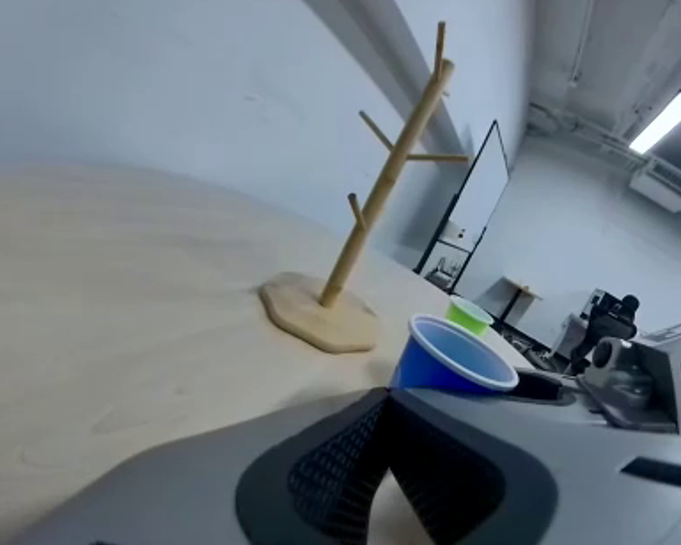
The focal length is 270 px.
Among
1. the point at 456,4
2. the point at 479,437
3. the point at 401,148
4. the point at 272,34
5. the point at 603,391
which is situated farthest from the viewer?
the point at 456,4

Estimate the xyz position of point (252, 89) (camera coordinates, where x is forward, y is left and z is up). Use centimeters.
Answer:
(64.5, 26.0, 49.7)

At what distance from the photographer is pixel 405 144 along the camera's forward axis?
0.268 meters

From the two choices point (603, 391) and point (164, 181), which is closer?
point (603, 391)

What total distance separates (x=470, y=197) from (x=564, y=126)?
264.7 cm

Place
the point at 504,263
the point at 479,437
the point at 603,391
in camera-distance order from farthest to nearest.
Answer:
the point at 504,263 → the point at 603,391 → the point at 479,437

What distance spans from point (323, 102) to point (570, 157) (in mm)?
4155

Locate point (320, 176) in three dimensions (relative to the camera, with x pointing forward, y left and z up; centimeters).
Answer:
(103.2, 8.8, 37.9)

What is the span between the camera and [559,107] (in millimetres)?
2314

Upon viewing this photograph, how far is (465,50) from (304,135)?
3.165 ft

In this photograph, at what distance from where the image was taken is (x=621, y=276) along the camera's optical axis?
100.60 inches

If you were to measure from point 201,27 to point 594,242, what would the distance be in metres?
4.547

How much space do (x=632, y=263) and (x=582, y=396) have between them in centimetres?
458.6

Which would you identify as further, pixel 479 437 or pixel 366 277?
pixel 366 277

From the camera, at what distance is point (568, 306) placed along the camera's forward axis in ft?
9.818

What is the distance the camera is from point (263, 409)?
182mm

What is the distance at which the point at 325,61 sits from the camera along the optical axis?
0.735 metres

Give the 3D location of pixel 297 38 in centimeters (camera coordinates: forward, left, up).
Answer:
(62.3, 15.3, 67.4)

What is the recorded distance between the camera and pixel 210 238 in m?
0.390

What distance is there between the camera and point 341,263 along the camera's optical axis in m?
0.320

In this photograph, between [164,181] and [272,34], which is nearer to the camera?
[164,181]

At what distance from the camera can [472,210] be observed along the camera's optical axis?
1862mm

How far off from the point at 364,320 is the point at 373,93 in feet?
3.345
